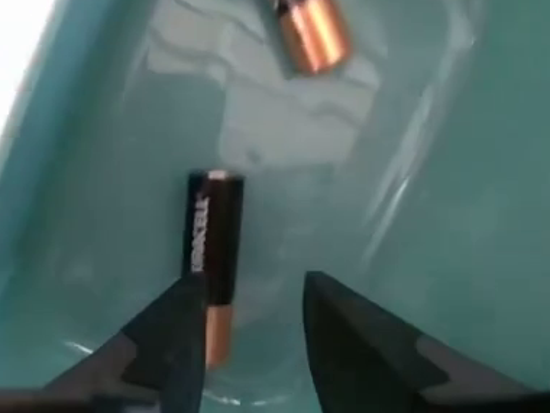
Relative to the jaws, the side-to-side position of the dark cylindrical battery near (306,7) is 0.4 inches to the right.
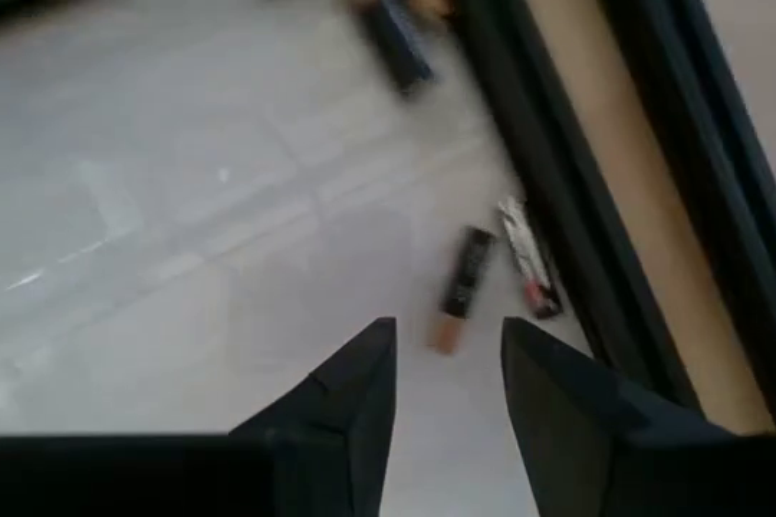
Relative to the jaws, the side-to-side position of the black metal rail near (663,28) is 2.8 inches to the right.
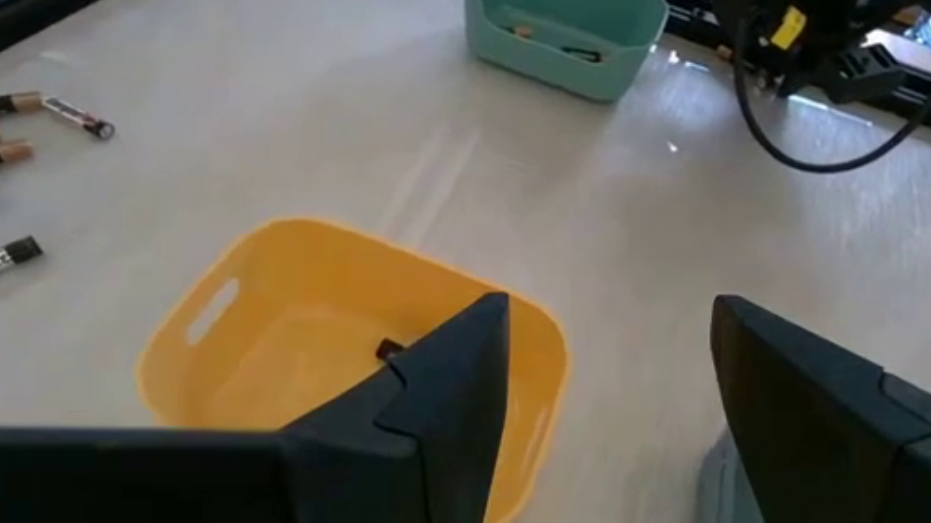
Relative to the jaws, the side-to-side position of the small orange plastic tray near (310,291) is 5.0 inches to the left.
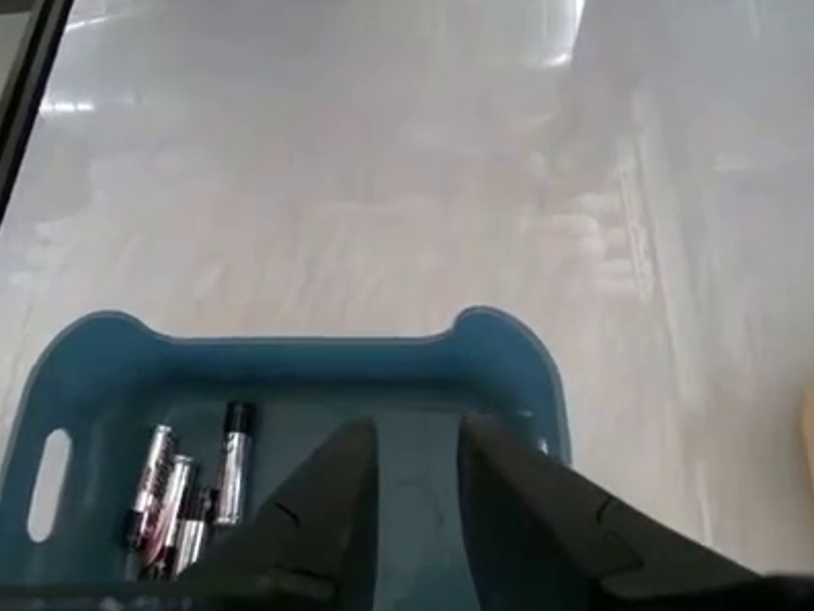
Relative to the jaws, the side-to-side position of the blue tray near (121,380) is 3.5 inches to the left.
